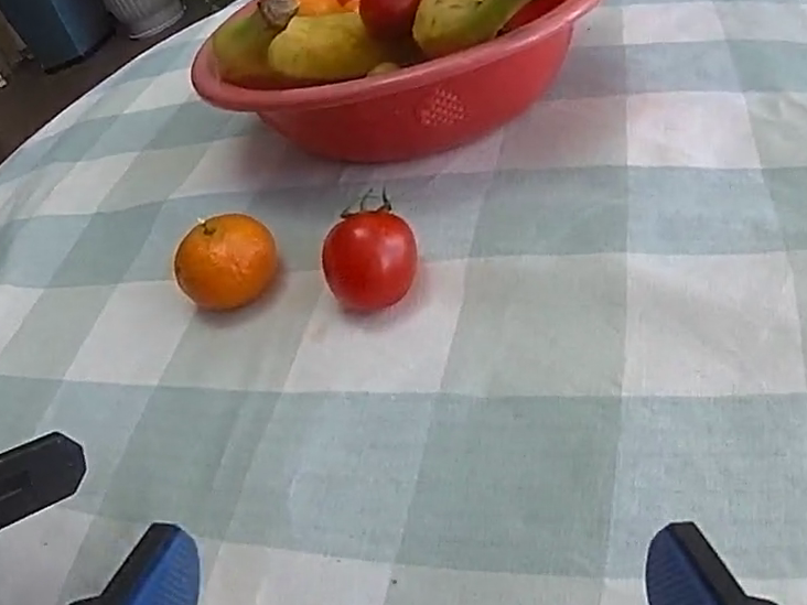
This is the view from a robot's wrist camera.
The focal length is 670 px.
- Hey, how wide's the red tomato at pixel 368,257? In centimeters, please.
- Best guess: 3.2 cm.
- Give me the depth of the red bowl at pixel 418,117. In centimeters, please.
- Approximately 23.8 cm.
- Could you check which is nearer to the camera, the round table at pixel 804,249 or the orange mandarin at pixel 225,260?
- I'd say the round table.
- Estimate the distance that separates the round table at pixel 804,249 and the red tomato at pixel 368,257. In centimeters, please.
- It comes to 14.3 cm.
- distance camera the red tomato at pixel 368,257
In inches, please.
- That's 8.3 in.
